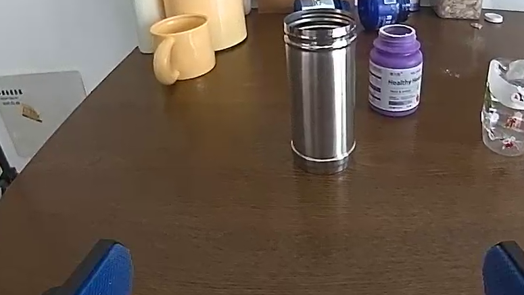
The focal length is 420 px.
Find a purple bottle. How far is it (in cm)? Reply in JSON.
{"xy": [395, 72], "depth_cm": 46.0}
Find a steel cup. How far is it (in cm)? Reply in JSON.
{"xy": [320, 89], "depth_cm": 35.9}
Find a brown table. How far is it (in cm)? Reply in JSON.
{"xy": [309, 233], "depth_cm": 37.1}
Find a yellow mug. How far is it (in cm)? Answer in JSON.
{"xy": [182, 47], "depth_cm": 59.0}
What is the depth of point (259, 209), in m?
0.40
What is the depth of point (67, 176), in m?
0.45
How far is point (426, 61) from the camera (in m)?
0.66
